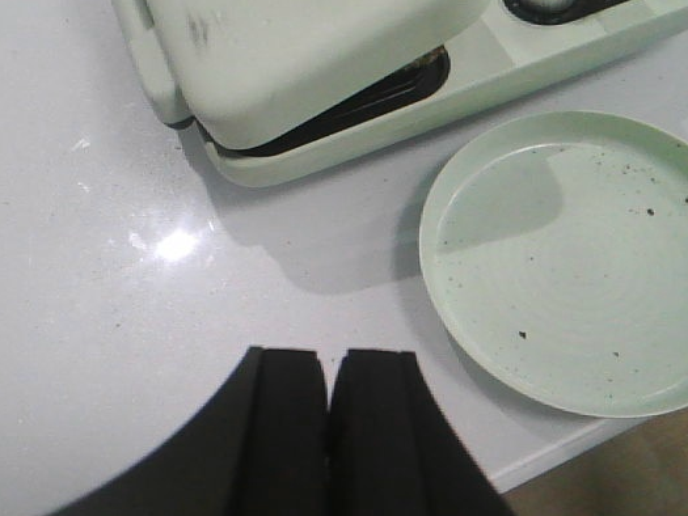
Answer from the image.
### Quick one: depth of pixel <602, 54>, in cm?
38.6 centimeters from the camera.

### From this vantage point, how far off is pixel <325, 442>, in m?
0.090 meters.

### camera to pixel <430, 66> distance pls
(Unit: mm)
Roughly 365 millimeters.

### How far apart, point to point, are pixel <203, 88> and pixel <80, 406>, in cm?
~18.6 centimeters

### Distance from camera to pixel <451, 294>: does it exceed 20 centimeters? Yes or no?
yes

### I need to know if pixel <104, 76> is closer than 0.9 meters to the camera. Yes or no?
yes

